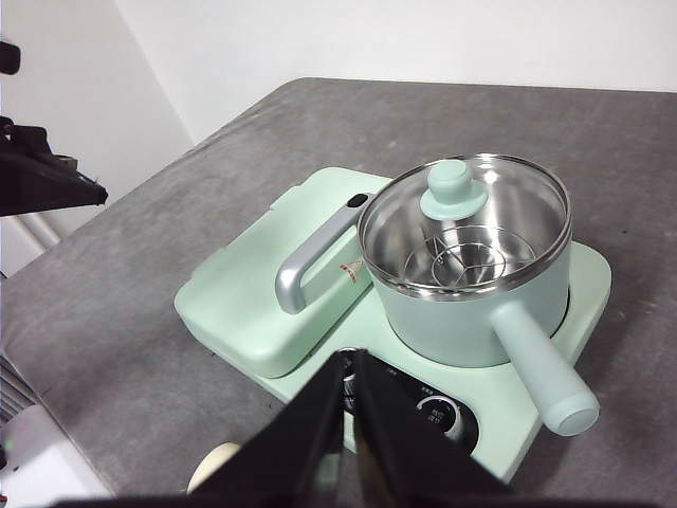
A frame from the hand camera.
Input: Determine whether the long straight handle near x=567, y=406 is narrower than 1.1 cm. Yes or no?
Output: no
